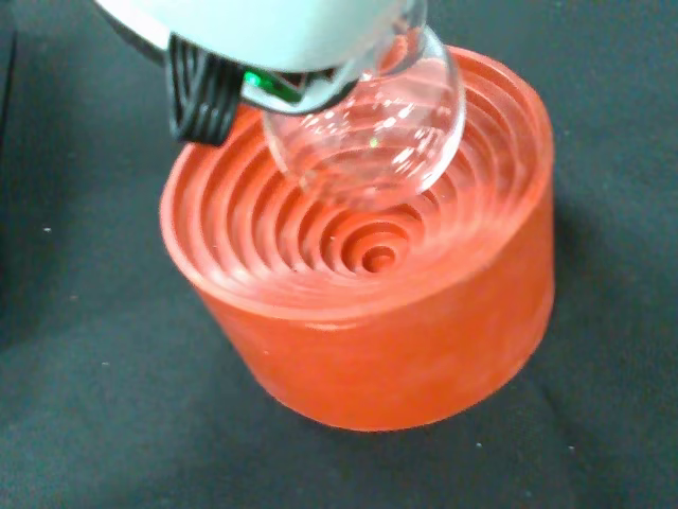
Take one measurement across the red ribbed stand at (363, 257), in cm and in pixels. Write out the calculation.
Physical size ≈ 8.0 cm
Edges: (205, 302), (552, 204)
Size in pixels = sqrt((552 - 205)^2 + (302 - 204)^2) = 361 px
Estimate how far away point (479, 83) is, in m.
0.166
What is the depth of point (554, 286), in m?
0.177
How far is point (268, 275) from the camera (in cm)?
15.6
